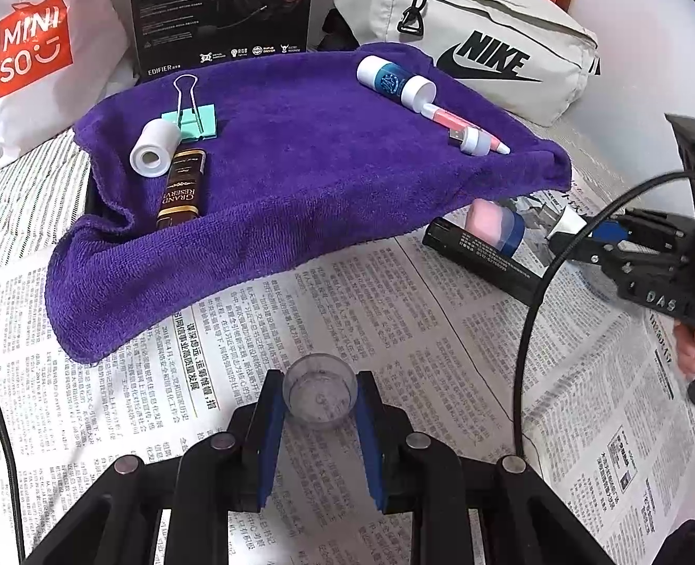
Depth to the point at [398, 165], please. Report lengths in cm.
21.0 centimeters.
If you measured straight from the point at [49, 254] to the point at [366, 136] with a ruler, what would you get? Report lengths in cm.
23.7 centimeters.
For the log: distance between the point at [357, 77] and the point at [398, 165]? Report lengths in cm.
14.8 centimeters.
